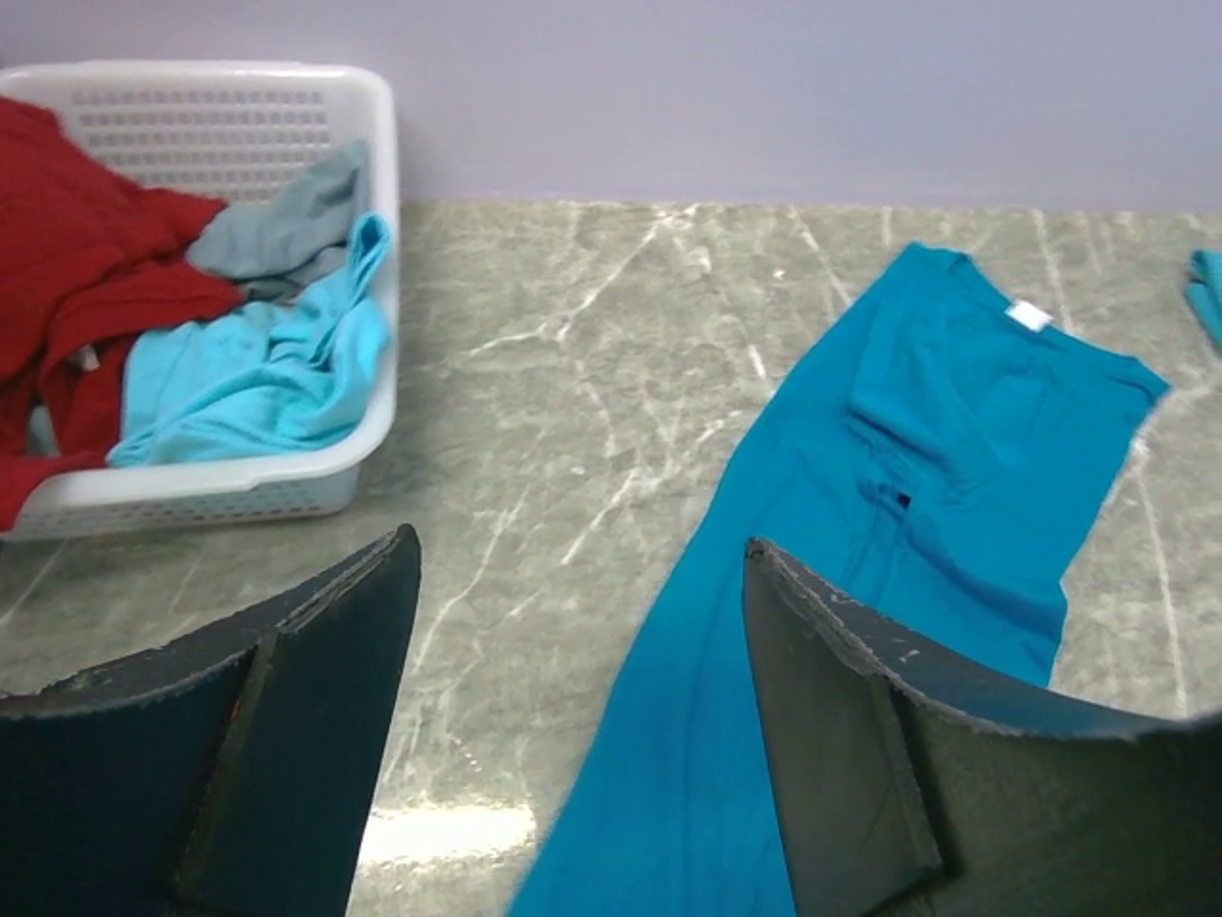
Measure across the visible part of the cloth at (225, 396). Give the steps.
True size ≈ 15.0 cm
Edges: (108, 460), (380, 313)
Apparent size = √((380 - 108)² + (460 - 313)²) = 309 px
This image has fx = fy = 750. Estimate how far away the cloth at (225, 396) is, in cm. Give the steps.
Distance = focal length · true size / apparent size = 750 · 15.0 / 309 = 36.4 cm
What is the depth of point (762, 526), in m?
0.463
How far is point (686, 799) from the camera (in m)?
0.371
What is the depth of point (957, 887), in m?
0.064
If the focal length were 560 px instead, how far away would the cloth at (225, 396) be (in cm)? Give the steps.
Distance = focal length · true size / apparent size = 560 · 15.0 / 309 = 27.2 cm
